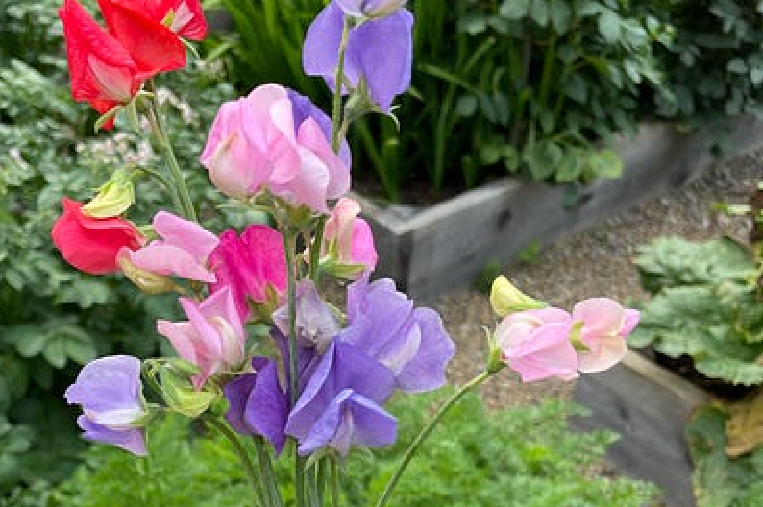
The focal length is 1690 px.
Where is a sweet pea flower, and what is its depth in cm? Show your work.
Pixel: (273, 152)
Opposite edges: (214, 121), (346, 189)
Apparent size = sqrt((346 - 214)**2 + (189 - 121)**2) = 148 px
Actual size ~ 3.9 cm
Distance = focal length * actual size / apparent size = 1690 * 3.9 / 148 = 44.5 cm
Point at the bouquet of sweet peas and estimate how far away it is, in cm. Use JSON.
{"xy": [283, 294], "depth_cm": 48.5}
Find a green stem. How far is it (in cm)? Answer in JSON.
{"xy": [408, 459], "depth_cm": 50.6}
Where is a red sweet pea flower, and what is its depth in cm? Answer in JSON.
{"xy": [152, 10], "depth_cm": 47.2}
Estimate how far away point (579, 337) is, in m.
0.494
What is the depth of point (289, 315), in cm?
47.0
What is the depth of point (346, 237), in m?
0.490
